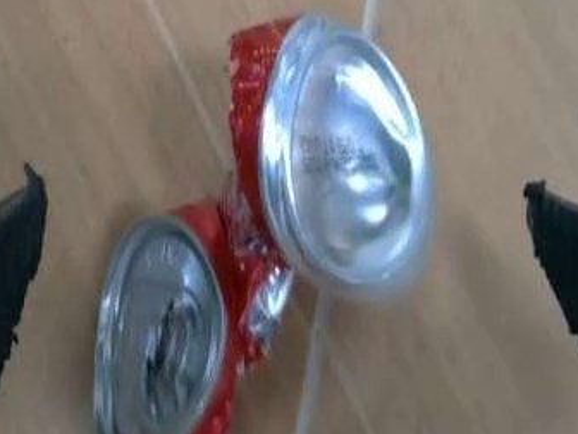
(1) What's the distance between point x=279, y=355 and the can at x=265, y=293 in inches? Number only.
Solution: 1.0
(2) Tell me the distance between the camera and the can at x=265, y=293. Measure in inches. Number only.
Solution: 6.2
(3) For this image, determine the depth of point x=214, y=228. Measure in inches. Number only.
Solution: 6.4
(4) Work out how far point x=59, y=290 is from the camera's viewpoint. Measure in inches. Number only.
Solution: 7.0
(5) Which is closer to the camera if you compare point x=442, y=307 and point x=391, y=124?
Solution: point x=391, y=124
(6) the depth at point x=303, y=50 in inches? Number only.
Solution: 5.4
